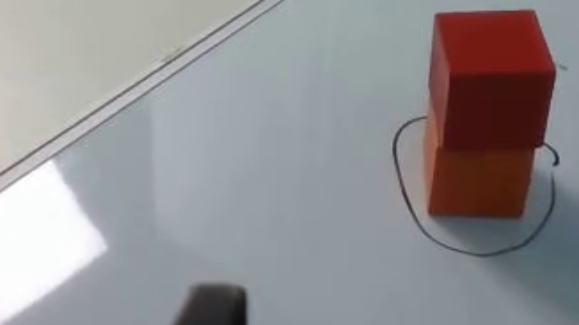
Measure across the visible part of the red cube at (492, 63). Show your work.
Actual size ≈ 6.6 cm
Edges: (492, 13), (492, 148)
Size in pixels = 148 − 13 = 135 px
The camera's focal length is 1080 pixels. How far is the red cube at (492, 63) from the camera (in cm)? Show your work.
Distance = focal length × actual size ÷ size in pixels = 1080 × 6.6 ÷ 135 = 52.8 cm
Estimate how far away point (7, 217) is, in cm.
57.2
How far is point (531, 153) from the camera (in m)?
0.53
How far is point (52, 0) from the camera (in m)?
0.73
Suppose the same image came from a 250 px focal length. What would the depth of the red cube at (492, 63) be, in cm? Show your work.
Distance = focal length × actual size ÷ size in pixels = 250 × 6.6 ÷ 135 = 12.2 cm
